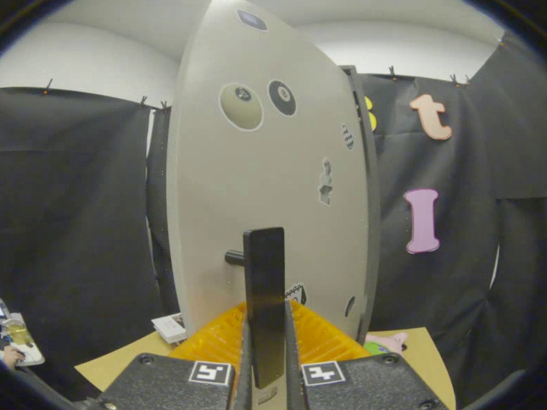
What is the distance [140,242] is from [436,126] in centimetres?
164.4

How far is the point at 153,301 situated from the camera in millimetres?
1074

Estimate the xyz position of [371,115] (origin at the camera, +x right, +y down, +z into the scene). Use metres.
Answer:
(0.449, -0.477, 0.906)

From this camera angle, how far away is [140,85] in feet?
4.753

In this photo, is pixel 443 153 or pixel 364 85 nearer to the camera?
pixel 443 153

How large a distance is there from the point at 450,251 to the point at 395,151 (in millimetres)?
568

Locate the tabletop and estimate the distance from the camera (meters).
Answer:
[121,361], 0.477 meters

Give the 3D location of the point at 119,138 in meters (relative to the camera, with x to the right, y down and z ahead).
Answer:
(-0.848, -0.444, 1.007)

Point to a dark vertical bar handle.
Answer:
(265, 302)

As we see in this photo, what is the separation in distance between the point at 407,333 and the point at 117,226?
1.484 meters

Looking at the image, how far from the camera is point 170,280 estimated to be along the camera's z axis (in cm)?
112.1

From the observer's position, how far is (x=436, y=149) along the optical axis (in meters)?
0.799

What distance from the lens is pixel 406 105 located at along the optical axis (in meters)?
0.844

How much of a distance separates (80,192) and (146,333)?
0.974 m

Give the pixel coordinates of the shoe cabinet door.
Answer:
(259, 192)

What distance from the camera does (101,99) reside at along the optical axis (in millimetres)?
856

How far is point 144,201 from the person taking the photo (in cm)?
114.1

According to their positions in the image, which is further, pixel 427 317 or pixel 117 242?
pixel 117 242

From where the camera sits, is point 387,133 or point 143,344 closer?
point 143,344

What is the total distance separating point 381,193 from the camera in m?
0.886
